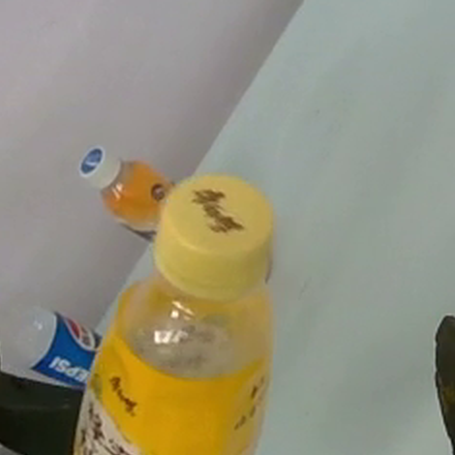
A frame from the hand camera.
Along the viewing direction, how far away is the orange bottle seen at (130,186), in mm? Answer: The orange bottle seen at (130,186) sits about 629 millimetres away.
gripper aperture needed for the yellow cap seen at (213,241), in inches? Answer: Approximately 1.2 inches.
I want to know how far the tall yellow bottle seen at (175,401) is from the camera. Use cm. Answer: It's 23.4 centimetres away.
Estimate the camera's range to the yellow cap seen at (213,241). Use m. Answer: It's 0.201 metres away.
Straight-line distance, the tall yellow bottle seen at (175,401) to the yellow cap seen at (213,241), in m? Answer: My estimate is 0.060 metres.
